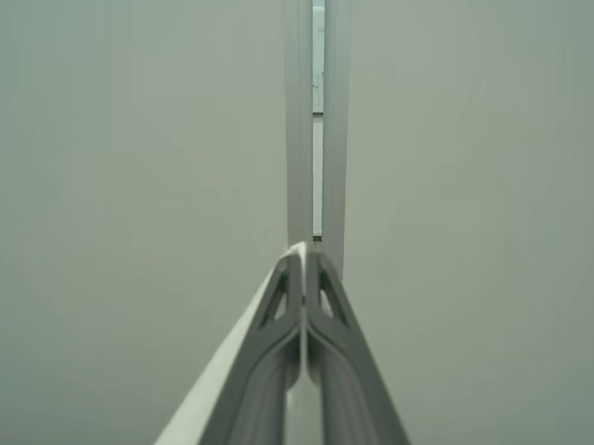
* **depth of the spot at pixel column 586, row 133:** 52.9 cm
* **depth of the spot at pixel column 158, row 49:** 56.4 cm
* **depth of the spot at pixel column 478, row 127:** 54.4 cm
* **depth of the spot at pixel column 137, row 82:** 57.9 cm
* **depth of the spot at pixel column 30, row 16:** 56.9 cm
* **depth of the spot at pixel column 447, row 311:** 61.3 cm
